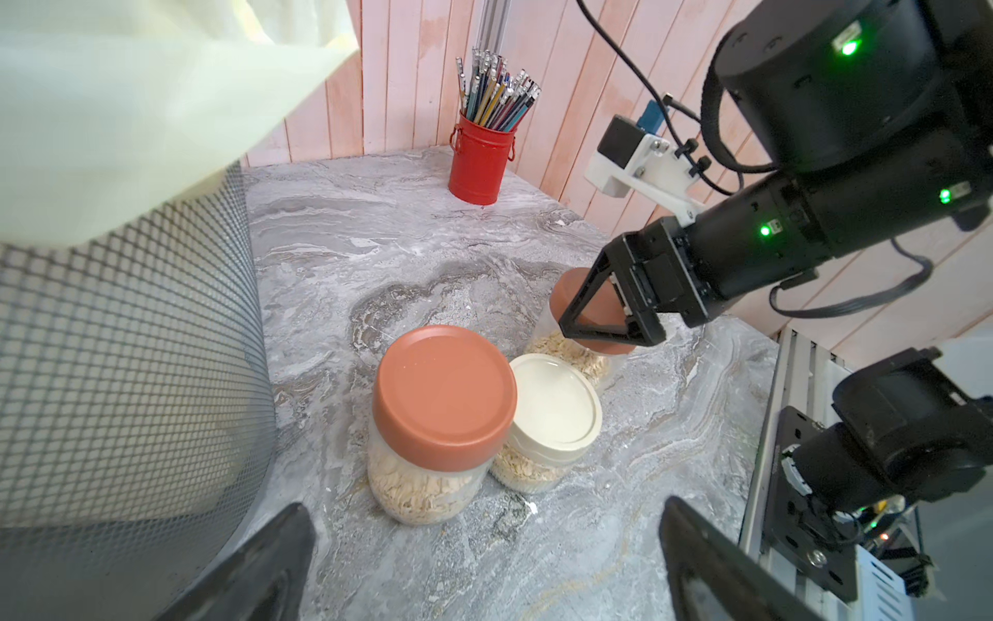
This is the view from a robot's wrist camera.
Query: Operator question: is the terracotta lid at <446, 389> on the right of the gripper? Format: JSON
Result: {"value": false}
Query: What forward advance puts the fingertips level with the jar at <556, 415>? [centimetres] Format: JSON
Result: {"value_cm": 12.6}
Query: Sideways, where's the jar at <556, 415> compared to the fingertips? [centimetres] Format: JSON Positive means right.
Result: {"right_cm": 4.8}
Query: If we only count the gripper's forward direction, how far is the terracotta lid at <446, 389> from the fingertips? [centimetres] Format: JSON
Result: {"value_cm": 9.1}
